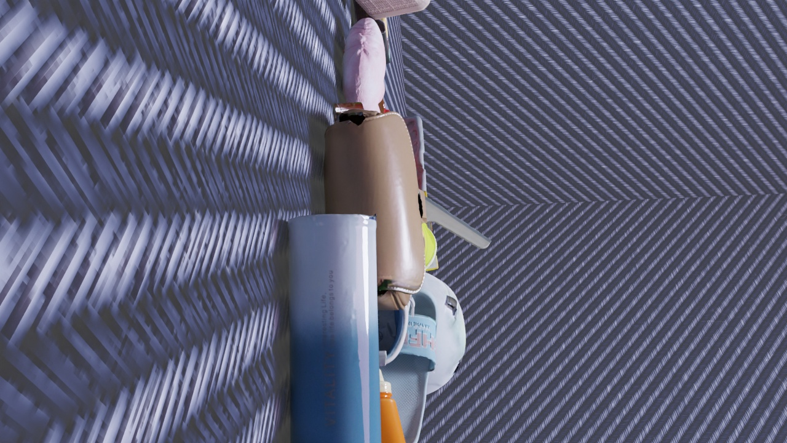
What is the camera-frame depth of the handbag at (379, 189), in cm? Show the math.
Opposite edges: (358, 117), (385, 309)
Real size across the line of sight ≈ 19.3 cm
Size in the image = √((385 − 358)² + (309 − 117)²) = 194 px
Focal length ≈ 560 px
Distance from the camera = focal length × real size ÷ size in the image = 560 × 19.3 ÷ 194 = 55.7 cm
